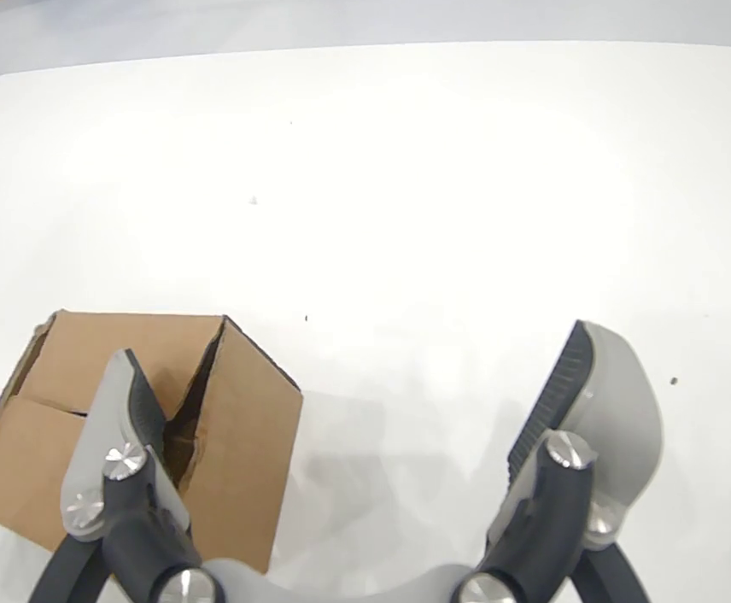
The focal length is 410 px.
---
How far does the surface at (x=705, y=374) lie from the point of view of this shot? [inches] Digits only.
7
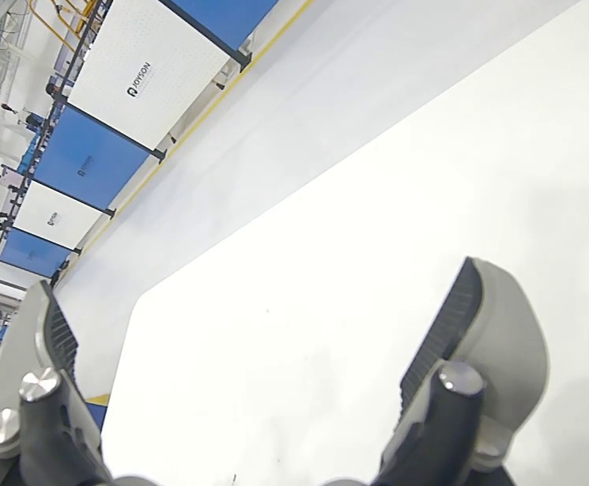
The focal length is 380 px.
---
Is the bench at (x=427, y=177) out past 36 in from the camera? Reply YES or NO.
NO.
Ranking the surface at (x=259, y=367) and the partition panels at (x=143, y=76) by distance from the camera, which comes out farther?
partition panels at (x=143, y=76)
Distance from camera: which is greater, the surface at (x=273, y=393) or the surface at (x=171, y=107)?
surface at (x=171, y=107)
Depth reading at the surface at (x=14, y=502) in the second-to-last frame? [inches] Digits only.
4
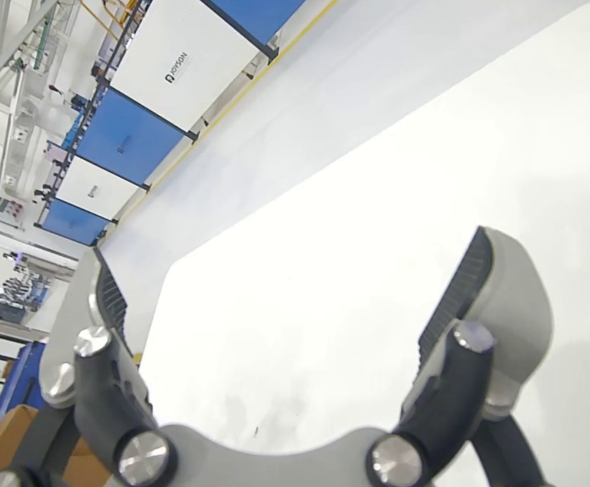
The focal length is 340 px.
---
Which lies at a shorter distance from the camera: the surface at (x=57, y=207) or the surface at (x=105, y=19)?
surface at (x=105, y=19)
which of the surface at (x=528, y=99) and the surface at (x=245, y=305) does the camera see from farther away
surface at (x=245, y=305)
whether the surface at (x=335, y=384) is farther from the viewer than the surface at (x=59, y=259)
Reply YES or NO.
NO.
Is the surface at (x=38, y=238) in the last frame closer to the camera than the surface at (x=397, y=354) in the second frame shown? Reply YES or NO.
NO.
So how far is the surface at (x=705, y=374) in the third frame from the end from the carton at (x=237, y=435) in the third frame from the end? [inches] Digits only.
8
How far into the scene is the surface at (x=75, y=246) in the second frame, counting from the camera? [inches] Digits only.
210
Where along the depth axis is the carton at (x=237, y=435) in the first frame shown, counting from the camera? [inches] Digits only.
5
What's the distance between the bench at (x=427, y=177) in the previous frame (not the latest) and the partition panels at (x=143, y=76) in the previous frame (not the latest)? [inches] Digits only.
146
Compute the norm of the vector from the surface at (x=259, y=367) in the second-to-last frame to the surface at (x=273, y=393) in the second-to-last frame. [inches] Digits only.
2
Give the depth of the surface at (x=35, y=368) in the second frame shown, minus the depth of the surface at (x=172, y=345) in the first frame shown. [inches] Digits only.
-2
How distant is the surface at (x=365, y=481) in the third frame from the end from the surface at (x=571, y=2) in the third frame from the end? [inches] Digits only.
80
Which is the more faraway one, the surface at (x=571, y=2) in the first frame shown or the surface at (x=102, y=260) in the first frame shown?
surface at (x=571, y=2) in the first frame shown
